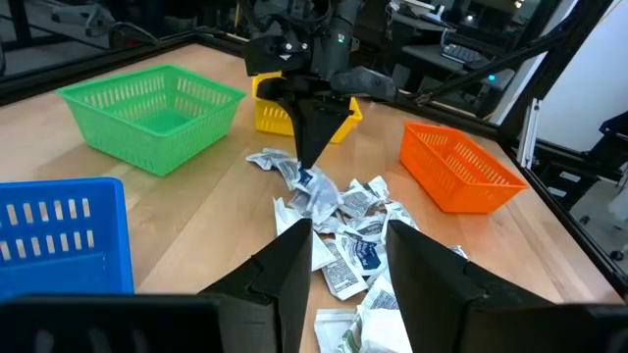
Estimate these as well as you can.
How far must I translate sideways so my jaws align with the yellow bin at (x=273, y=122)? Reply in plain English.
Around 6.8 centimeters to the left.

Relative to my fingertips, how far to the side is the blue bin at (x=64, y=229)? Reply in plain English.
It comes to 17.2 centimeters to the left.

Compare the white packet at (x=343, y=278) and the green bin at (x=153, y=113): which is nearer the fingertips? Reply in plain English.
closer: the white packet

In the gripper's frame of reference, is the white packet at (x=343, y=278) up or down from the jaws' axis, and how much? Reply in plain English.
It's 10.4 centimeters down.

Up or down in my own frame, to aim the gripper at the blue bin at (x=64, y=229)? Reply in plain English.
Go down.

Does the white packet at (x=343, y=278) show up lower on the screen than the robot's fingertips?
Yes.

